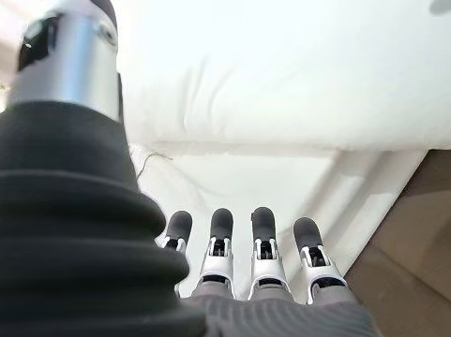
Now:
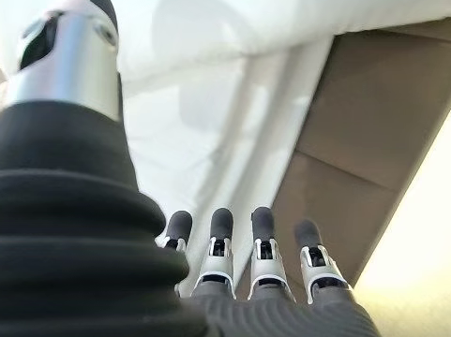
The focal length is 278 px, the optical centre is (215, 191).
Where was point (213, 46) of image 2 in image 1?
[311, 137]
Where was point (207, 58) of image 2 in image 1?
[302, 144]
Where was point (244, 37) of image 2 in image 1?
[344, 138]
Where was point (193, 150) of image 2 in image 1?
hidden
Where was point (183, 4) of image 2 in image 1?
[294, 100]
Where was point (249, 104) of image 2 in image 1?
[332, 191]
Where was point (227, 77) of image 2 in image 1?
[317, 164]
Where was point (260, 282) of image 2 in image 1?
on the gripper
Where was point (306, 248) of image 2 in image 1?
on the gripper
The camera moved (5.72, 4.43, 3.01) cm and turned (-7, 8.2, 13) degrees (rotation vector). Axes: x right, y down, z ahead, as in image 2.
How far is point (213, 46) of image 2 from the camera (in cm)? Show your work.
Same point in image 1: (311, 137)
Lens distortion: small
Corrected for the turn = (311, 137) rotated by (7, -8.2, -13) degrees = (253, 87)
Parallax in y = 87 - 46 = 41 px
Pixels from centre = 87 - 191 = -104 px
Depth = (focal length * move down - pixels from centre * move ahead) / parallax = (278 * 4.43 - (-104) * 3.01) / 41 = (1231.54 - (-313.04)) / 41 = 1544.58 / 41 = 37.7 cm
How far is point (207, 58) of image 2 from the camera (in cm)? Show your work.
Same point in image 1: (302, 144)
Lens distortion: small
Corrected for the turn = (302, 144) rotated by (7, -8.2, -13) degrees = (246, 96)
Parallax in x = 246 - 207 = 39 px
Pixels from centre = 246 - 215 = 31 px
Depth = (focal length * move right - pixels from centre * move ahead) / parallax = (278 * 5.72 - 31 * 3.01) / 39 = (1590.16 - 93.31) / 39 = 1496.85 / 39 = 38.4 cm
